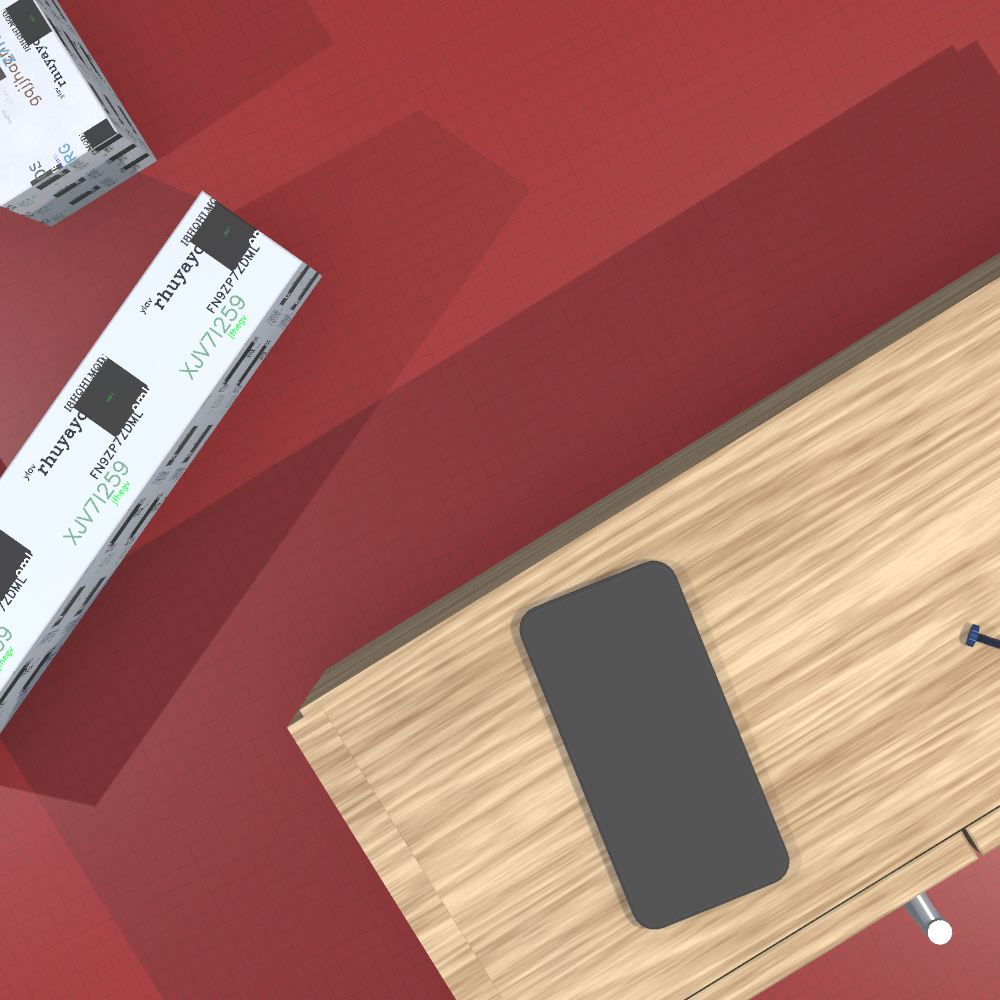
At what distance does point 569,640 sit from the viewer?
1607mm

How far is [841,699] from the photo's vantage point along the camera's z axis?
5.303 ft

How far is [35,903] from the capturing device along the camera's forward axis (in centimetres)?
186.4

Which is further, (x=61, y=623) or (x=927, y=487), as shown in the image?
(x=61, y=623)

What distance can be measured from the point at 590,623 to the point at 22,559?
0.259 m

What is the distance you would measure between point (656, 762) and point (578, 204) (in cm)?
35.7

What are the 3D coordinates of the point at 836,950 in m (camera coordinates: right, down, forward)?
(0.166, 0.222, 1.865)

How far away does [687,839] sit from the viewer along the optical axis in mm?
1609

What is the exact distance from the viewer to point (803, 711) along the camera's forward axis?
161.6 centimetres

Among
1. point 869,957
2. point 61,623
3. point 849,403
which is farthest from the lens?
point 869,957

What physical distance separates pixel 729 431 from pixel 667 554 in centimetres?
13.5

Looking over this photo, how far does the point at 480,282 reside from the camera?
73.07 inches

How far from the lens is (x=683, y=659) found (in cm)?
160.8

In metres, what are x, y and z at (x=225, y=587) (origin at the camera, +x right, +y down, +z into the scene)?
(-0.135, 0.043, 1.860)

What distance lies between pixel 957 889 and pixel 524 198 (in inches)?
15.83

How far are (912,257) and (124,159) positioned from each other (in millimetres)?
390

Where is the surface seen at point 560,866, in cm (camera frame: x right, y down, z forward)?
(2.6, 15.7, 161.8)

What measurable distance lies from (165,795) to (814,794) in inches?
15.26

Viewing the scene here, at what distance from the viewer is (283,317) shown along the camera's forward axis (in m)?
1.791

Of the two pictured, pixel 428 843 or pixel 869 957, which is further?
pixel 869 957

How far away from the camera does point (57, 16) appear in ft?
5.784

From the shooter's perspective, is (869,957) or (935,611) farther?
(869,957)

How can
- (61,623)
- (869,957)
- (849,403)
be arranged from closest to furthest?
(849,403) → (61,623) → (869,957)
